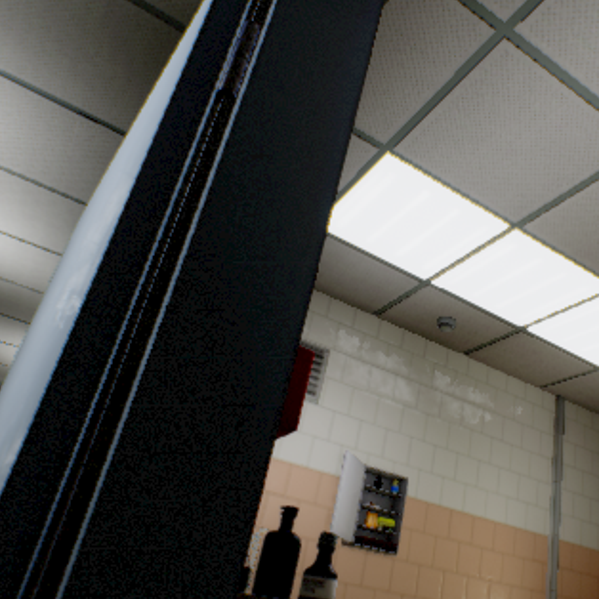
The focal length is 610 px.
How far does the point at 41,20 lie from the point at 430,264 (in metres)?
2.64

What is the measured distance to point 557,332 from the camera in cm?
482

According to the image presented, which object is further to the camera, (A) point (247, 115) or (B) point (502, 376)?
(B) point (502, 376)

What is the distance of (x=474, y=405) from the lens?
215 inches

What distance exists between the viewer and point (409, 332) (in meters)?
5.43

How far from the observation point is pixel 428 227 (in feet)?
13.3

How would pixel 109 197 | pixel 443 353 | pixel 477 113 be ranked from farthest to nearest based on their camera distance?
pixel 443 353 → pixel 477 113 → pixel 109 197

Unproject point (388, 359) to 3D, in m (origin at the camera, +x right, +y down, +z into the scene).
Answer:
(0.79, 0.53, 5.23)

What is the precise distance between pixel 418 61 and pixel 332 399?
9.00ft

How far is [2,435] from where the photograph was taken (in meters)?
1.25

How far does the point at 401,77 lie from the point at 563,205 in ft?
4.17

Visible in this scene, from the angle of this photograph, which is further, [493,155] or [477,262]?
[477,262]

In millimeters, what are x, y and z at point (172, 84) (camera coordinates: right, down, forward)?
(-223, -400, 1260)

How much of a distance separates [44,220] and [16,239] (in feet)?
1.82

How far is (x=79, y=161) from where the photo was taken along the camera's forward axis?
4.42m

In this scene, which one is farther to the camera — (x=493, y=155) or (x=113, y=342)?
(x=493, y=155)

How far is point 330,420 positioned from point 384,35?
2898mm

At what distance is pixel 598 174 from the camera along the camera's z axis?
324 cm

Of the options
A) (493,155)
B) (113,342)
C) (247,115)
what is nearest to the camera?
(113,342)

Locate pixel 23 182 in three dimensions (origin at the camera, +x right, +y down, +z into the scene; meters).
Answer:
(-1.86, -0.79, 4.81)

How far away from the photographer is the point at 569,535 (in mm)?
5388

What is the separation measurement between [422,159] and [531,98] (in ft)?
2.43

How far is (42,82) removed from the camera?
384 cm
